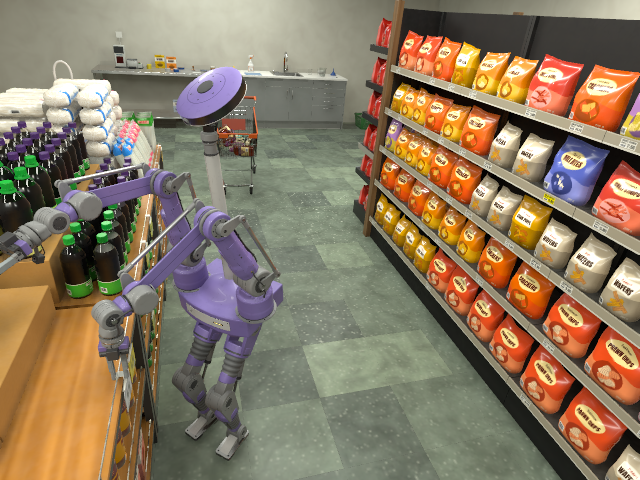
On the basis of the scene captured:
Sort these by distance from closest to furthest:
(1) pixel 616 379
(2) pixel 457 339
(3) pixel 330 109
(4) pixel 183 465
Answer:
(1) pixel 616 379
(4) pixel 183 465
(2) pixel 457 339
(3) pixel 330 109

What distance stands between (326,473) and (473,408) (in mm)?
950

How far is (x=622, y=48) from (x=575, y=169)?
2.220 feet

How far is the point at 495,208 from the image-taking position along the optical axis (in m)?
2.38

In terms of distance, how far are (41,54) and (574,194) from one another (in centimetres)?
781.4

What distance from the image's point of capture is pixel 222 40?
7252mm

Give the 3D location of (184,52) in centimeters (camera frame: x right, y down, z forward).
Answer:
(-231.5, -320.3, 718.3)

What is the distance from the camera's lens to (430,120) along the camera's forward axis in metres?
2.96

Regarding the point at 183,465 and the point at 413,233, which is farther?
the point at 413,233

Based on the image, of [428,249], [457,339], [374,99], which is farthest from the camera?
[374,99]

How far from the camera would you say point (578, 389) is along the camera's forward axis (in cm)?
229.2

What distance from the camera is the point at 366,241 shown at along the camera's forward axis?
13.432ft

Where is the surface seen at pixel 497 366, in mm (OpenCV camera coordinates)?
(1015, 723, 2404)

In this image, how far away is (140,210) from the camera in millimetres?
2443

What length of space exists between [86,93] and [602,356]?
292.9 cm

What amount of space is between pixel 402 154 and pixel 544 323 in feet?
5.84

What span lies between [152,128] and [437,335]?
2.65 m

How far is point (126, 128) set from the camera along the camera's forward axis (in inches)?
118.53

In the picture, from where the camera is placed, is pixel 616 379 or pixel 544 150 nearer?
pixel 616 379

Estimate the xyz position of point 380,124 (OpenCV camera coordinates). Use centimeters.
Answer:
(52.7, -100.7, 366.6)

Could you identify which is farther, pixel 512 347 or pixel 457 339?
pixel 457 339

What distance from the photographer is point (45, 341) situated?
4.851ft

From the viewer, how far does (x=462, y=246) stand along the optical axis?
2.69 m
